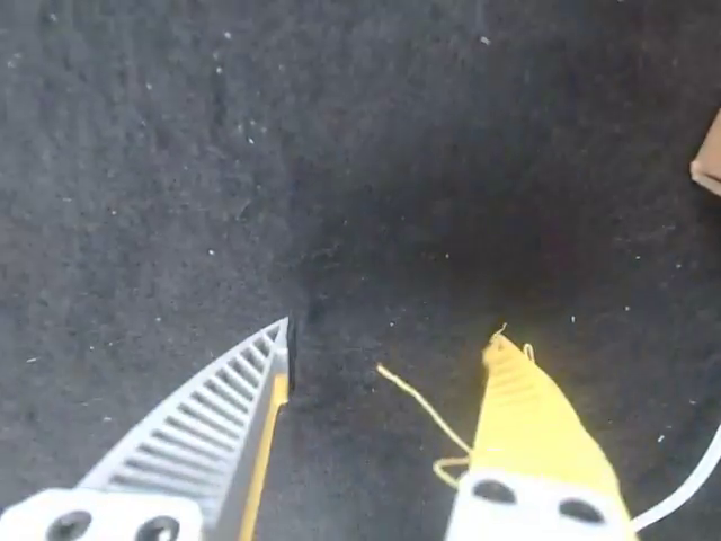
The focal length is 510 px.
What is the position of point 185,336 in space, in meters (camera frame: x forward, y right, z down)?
(0.136, -0.043, 0.019)

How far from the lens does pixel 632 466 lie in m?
0.159

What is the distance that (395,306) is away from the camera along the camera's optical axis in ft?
0.435

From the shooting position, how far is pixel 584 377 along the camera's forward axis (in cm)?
14.4

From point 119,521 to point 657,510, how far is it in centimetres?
16.8

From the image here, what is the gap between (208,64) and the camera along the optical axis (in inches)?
4.21

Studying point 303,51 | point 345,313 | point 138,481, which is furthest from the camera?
point 345,313

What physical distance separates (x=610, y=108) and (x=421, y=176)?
4.3 cm

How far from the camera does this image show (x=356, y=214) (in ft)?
0.399

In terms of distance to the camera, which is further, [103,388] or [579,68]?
[103,388]

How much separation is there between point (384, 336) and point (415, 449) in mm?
42

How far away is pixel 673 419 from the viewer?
15.1 cm

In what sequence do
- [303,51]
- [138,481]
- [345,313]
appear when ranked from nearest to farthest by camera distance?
[138,481] → [303,51] → [345,313]

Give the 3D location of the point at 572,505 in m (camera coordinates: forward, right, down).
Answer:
(0.075, 0.033, 0.035)

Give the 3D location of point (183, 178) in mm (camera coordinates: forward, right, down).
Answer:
(117, -37, -19)

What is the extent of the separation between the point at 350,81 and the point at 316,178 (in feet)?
0.074

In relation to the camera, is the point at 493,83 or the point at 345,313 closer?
the point at 493,83

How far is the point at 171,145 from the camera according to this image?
11.4 cm

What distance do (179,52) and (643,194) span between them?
109 mm

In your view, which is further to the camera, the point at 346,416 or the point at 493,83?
the point at 346,416

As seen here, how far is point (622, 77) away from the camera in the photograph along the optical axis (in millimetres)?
109

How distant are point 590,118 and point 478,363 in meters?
0.068

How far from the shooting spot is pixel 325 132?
0.371ft
